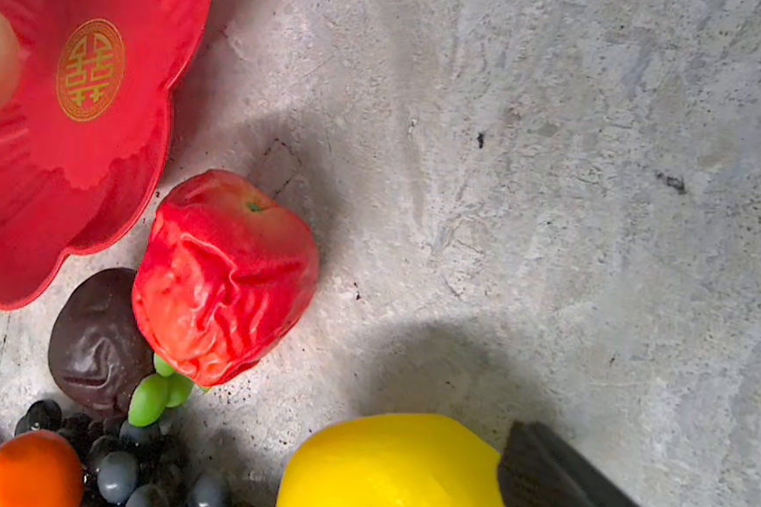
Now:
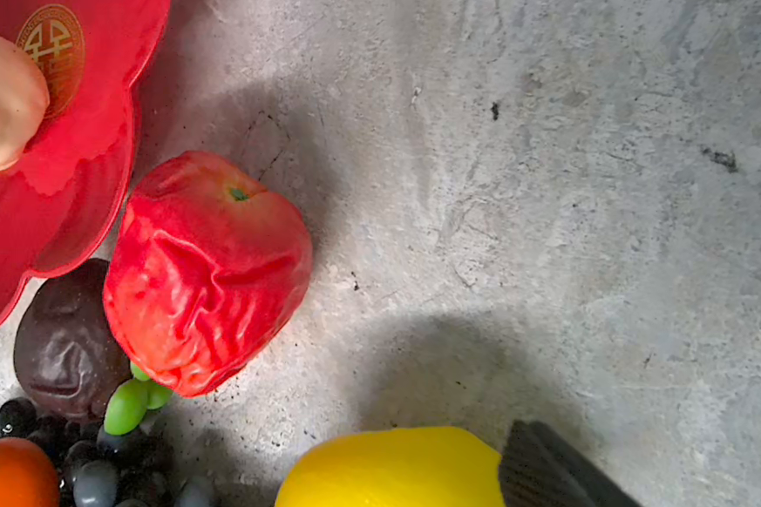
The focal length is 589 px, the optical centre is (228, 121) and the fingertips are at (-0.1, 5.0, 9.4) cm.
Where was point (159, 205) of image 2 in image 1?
[185, 212]
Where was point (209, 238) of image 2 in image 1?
[228, 241]
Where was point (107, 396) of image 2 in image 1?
[132, 389]
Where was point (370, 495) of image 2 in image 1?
[363, 464]
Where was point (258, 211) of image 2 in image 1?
[272, 222]
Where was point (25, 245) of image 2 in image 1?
[62, 230]
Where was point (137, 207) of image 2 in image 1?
[166, 214]
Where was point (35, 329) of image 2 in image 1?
[69, 326]
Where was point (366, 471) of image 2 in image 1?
[360, 445]
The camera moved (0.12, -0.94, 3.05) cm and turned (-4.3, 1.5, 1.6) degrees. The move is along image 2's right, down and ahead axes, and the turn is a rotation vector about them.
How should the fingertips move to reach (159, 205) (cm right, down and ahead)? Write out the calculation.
Same point in image 1: (185, 212)
Lens distortion: small
Corrected for the turn = (185, 212) rotated by (4.3, -1.5, -1.6) degrees = (172, 169)
Disparity in y = 169 - 205 = -36 px
Pixels from centre = 169 - 121 = 48 px
Depth = (focal length * move down - pixels from centre * move ahead) / disparity = (589 * (-0.94) - 48 * 3.05) / (-36) = (-553.66 - 146.4) / (-36) = -700.06 / (-36) = 19.4 cm
Right of the camera ≈ -2.3 cm
Down from the camera ≈ 2.6 cm
Offset = (right, down, depth) - fingertips = (-2.3, 2.6, 19.4) - (-0.1, 5.0, 9.4) = (-2.2, -2.4, 10.0) cm
Between the fingers? no
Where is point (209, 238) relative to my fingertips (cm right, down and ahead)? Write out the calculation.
Same point in image 1: (228, 241)
Lens distortion: small
Corrected for the turn = (228, 241) rotated by (4.3, -1.5, -1.6) degrees = (215, 196)
Disparity in y = 196 - 238 = -42 px
Pixels from centre = 196 - 121 = 75 px
Depth = (focal length * move down - pixels from centre * move ahead) / disparity = (589 * (-0.94) - 75 * 3.05) / (-42) = (-553.66 - 228.75) / (-42) = -782.41 / (-42) = 18.6 cm
Right of the camera ≈ -0.6 cm
Down from the camera ≈ 3.5 cm
Offset = (right, down, depth) - fingertips = (-0.6, 3.5, 18.6) - (-0.1, 5.0, 9.4) = (-0.5, -1.5, 9.2) cm
Between the fingers? no
